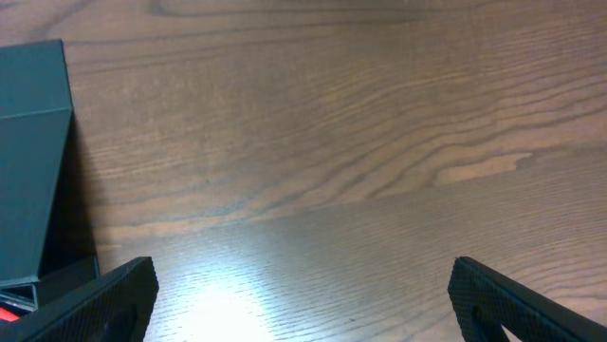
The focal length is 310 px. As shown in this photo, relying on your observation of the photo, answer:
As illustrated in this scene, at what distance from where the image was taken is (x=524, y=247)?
0.362 meters

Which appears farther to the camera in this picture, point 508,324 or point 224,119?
point 224,119

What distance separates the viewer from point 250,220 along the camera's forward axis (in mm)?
350

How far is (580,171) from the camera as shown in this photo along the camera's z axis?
14.30 inches

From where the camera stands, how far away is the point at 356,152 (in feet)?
1.161

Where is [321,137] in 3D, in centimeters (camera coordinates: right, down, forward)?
(2.3, -3.7, 35.2)

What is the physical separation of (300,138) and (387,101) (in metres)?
0.109

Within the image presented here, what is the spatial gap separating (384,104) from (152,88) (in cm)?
26.5

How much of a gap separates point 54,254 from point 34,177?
90mm

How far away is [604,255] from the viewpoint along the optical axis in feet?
1.198

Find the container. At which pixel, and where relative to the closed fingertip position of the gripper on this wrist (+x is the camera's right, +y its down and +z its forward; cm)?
(34, 142), offset (-28.2, -6.3, 22.9)

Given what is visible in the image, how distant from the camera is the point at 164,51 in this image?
345mm

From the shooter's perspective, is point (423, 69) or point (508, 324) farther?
point (423, 69)

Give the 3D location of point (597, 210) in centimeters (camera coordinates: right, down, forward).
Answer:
(35.5, 4.9, 36.4)

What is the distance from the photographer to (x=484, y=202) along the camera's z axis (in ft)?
1.180

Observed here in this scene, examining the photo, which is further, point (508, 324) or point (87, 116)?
point (87, 116)

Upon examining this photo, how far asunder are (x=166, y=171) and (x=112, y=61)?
5.42 inches

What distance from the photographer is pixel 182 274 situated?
34.9cm
